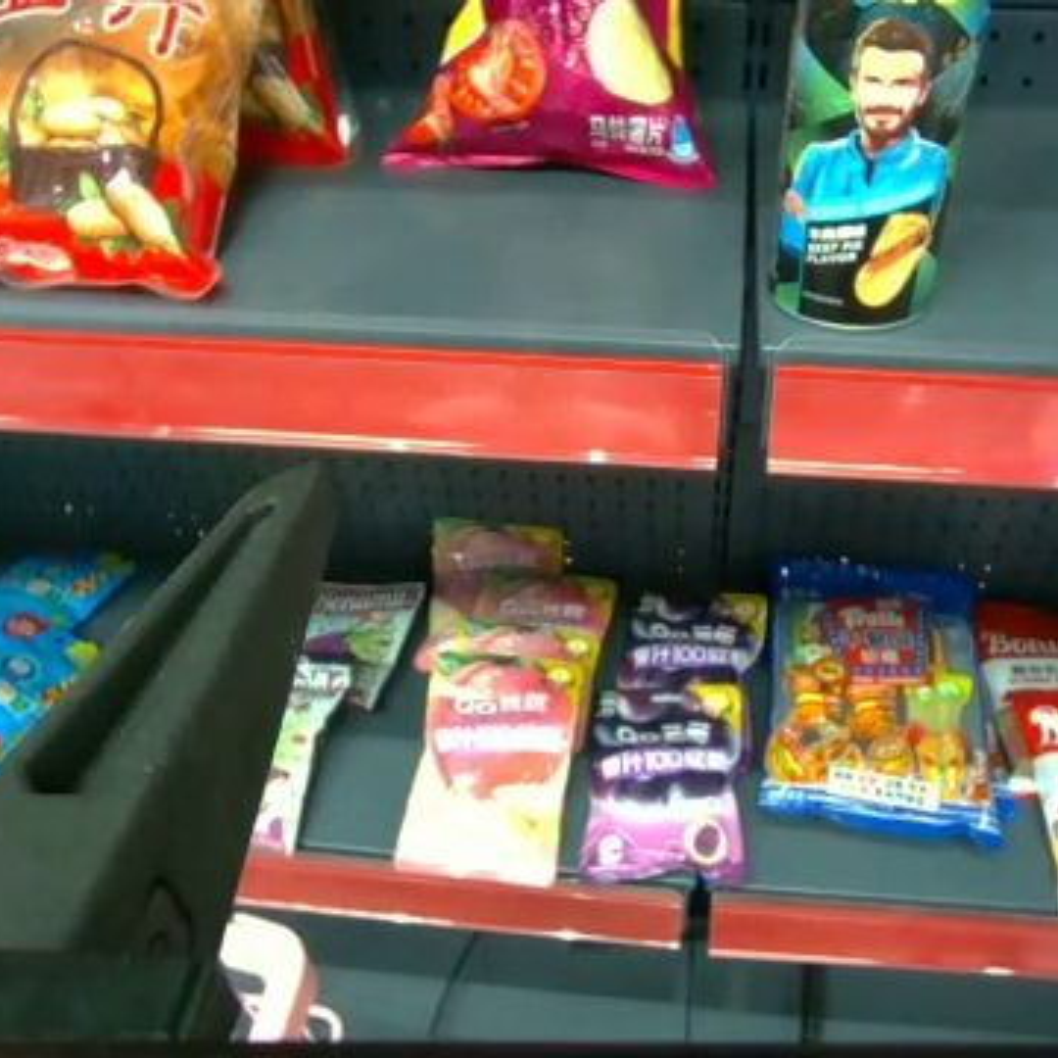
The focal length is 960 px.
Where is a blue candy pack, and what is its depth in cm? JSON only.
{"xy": [877, 759], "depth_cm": 67.2}
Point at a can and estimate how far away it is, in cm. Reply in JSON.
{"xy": [883, 69], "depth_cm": 31.1}
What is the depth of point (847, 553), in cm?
81.3
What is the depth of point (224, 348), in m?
0.374
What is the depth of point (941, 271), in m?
0.395
